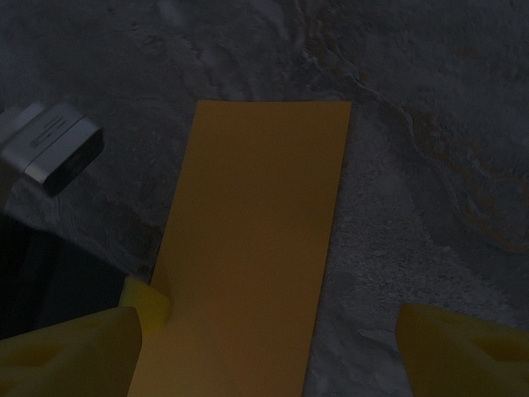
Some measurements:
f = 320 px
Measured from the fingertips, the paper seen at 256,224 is 4 inches away.
